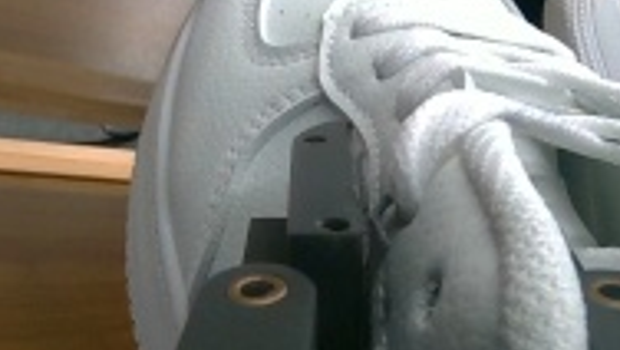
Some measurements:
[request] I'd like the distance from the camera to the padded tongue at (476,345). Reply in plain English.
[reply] The camera is separated from the padded tongue at (476,345) by 7.7 centimeters.
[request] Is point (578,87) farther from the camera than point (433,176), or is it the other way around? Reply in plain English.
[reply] Between point (578,87) and point (433,176), the greater distance from the camera belongs to point (578,87).
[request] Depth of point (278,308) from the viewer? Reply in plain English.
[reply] The camera is separated from point (278,308) by 7.3 centimeters.
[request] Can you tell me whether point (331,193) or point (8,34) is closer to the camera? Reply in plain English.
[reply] Checking point (331,193) against point (8,34), the one with less depth is point (331,193).
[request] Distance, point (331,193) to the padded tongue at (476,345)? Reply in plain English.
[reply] The actual distance between point (331,193) and the padded tongue at (476,345) is close to 2.7 centimeters.
